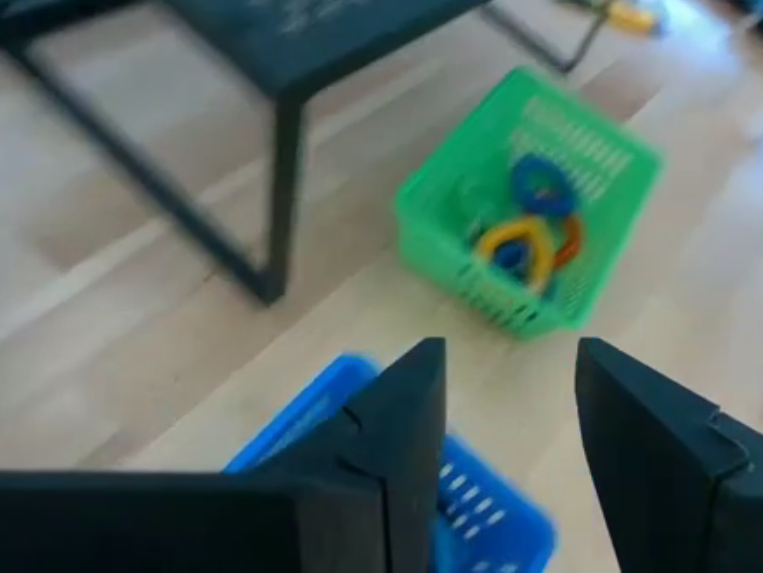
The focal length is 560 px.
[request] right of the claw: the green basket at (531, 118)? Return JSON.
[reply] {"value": true}
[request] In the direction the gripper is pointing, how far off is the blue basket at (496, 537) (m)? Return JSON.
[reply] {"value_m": 0.087}
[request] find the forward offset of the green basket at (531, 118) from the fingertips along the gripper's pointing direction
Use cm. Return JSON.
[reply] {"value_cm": 29.1}
